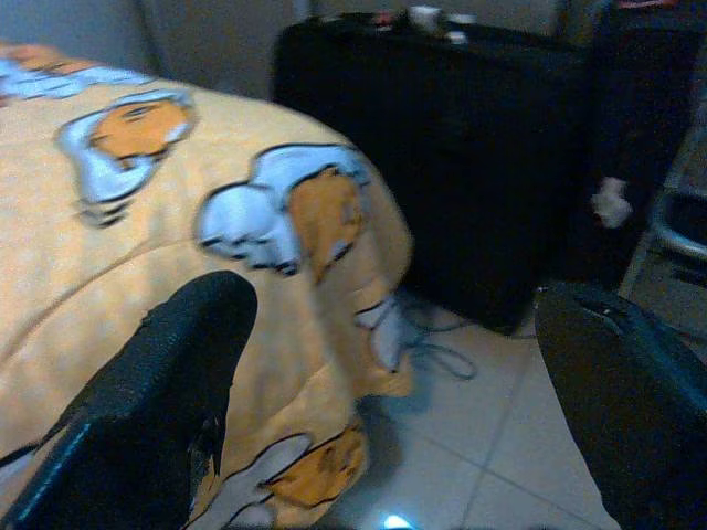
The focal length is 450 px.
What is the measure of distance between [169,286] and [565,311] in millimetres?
290

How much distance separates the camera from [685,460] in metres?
0.060

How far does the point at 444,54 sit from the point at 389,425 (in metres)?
0.722

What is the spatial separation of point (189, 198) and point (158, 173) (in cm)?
4.0

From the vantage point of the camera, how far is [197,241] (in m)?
0.355

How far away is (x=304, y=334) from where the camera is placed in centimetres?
47.0

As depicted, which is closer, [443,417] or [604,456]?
[604,456]

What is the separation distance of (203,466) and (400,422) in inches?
34.18

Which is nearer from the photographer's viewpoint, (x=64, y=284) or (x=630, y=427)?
(x=630, y=427)

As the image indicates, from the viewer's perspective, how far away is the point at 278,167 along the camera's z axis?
46.6 cm

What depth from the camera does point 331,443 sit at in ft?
1.777

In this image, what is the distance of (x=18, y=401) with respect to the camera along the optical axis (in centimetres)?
24.6

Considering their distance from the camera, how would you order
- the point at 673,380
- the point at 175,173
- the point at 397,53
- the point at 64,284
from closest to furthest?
the point at 673,380 → the point at 64,284 → the point at 175,173 → the point at 397,53

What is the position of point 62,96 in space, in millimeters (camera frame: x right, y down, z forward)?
(-333, -192, 499)

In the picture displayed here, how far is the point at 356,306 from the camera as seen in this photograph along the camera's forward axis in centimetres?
60.8

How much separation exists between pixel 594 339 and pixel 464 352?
38.90 inches

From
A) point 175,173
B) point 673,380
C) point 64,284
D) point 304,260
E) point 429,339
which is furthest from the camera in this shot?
point 429,339

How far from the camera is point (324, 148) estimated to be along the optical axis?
53.4 centimetres

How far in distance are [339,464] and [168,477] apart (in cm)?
55.2

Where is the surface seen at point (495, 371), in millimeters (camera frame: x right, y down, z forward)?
(306, 232, 986)

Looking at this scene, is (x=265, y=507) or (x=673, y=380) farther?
(x=265, y=507)

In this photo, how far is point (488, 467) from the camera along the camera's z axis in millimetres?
825

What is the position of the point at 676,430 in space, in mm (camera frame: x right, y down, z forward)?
(44, 22, 61)
